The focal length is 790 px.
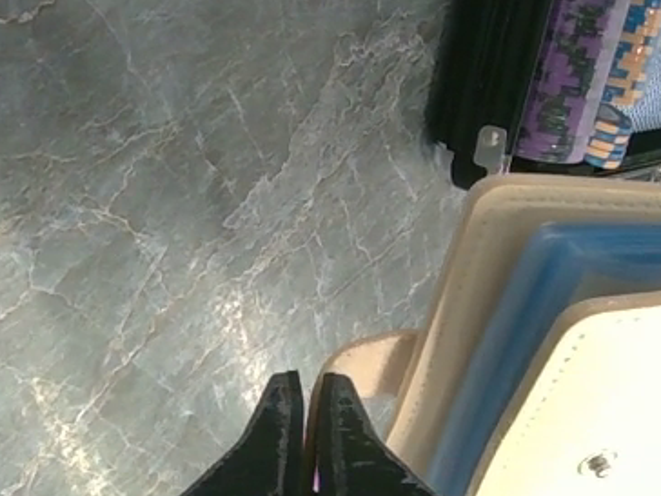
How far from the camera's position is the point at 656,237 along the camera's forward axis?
0.429 ft

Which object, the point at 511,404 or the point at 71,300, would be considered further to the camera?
the point at 71,300

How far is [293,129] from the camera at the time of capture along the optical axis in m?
0.24

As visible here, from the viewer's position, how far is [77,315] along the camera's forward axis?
20.0 centimetres

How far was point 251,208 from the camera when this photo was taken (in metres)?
0.23

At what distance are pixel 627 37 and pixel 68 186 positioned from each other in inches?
8.35

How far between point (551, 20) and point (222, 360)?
0.15 m

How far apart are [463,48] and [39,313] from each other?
167mm

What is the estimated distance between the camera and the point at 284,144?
0.24 meters

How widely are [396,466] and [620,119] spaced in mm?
251

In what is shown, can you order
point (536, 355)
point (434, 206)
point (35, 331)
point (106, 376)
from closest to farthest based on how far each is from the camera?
point (536, 355) → point (35, 331) → point (106, 376) → point (434, 206)

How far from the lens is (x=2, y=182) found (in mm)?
171

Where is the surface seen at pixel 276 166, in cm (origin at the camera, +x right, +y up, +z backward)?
(-1.6, 2.4, -23.7)

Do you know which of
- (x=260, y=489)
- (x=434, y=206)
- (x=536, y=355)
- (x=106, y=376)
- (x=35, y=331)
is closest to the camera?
(x=260, y=489)

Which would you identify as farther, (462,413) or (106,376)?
(106,376)

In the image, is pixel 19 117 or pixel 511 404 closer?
pixel 511 404

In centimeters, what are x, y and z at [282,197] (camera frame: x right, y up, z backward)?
(-1.5, 1.5, -24.4)

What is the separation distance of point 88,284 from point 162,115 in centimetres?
4.7

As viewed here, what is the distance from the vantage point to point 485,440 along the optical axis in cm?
14.1

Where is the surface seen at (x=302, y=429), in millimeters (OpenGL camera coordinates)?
(-4, -26, -112)

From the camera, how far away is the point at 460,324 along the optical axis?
0.14 metres

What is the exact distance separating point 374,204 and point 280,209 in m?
0.05

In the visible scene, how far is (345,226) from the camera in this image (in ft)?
0.90
